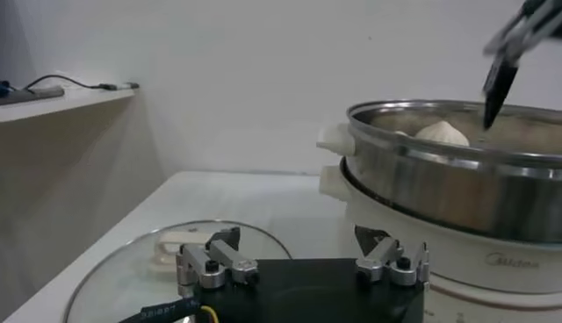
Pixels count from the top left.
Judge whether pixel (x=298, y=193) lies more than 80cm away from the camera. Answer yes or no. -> No.
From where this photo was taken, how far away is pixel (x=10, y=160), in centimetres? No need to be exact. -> About 79cm.
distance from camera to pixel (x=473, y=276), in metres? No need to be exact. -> About 0.25m.
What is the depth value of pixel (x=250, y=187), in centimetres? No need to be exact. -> About 67cm.
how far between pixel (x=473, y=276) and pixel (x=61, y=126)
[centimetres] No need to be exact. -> About 92cm.
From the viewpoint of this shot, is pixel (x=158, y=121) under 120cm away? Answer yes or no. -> Yes.
